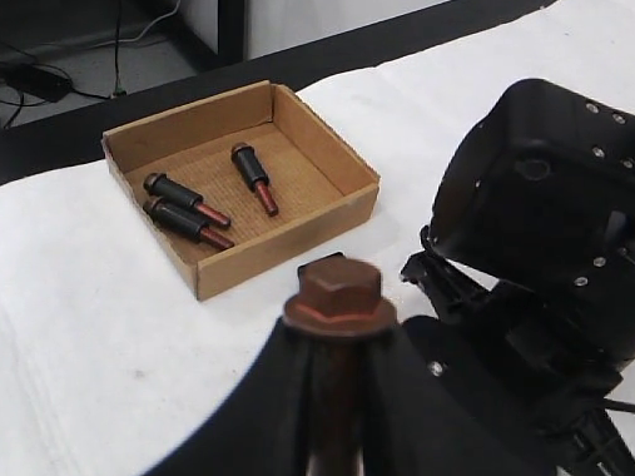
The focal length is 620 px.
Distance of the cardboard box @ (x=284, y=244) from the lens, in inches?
17.3 in

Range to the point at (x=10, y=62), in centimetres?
166.6 cm

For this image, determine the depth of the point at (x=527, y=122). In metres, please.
0.196 m

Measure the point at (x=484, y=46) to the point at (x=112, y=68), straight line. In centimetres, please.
128.4 cm

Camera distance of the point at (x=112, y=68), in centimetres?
168.8 cm

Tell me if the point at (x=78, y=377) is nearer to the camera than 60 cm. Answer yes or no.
Yes

